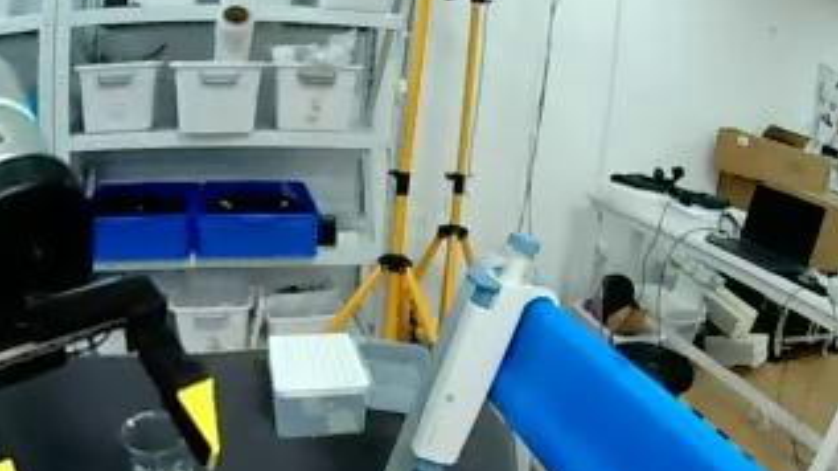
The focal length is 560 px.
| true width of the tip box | 0.109 metres |
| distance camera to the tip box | 0.601 metres |
